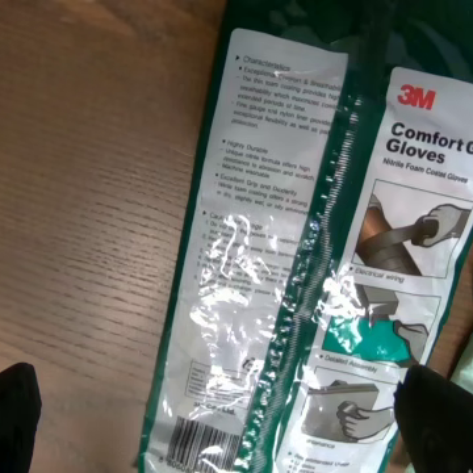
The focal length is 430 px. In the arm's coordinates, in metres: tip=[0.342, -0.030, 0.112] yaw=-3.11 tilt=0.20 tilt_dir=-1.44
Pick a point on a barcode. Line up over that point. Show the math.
Barcode: pixel (204, 447)
Spot straight below the gripper: (217, 251)
Error right in the image ≈ -0.005 m
Error up in the image ≈ -0.110 m
Image right, in the arm's axes = (cos(yaw), sin(yaw)) = (cos(-3.11), sin(-3.11)) = (-1.000, -0.032)
Image up, in the arm's axes = (-sin(yaw), cos(yaw)) = (0.032, -1.000)
Move = error right · image right + error up · image up = -0.005 · (-1.000, -0.032) + (-0.110) · (0.032, -1.000) = (0.001, 0.110) m
New position = tip + move = (0.342, -0.030) + (0.001, 0.110) = (0.343, 0.080) m
Length of the move = √(0.001² + 0.110²) = 0.110 m
Lined up to begin with (within 0.02 m)? 0.110 ≥ 0.02, so no
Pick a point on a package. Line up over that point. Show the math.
Package: pixel (373, 92)
Spot straight below the gripper: (217, 251)
Error right in the image ≈ 0.064 m
Error up in the image ≈ 0.072 m
Image right, in the arm's axes = (cos(yaw), sin(yaw)) = (cos(-3.11), sin(-3.11)) = (-1.000, -0.032)
Image up, in the arm's axes = (-sin(yaw), cos(yaw)) = (0.032, -1.000)
Move = error right · image right + error up · image up = 0.064 · (-1.000, -0.032) + 0.072 · (0.032, -1.000) = (-0.062, -0.074) m
New position = tip + move = (0.342, -0.030) + (-0.062, -0.074) = (0.280, -0.104) m
Length of the move = √((-0.062)² + (-0.074)²) = 0.097 m
Lined up to begin with (within 0.02 m)? 0.097 ≥ 0.02, so no
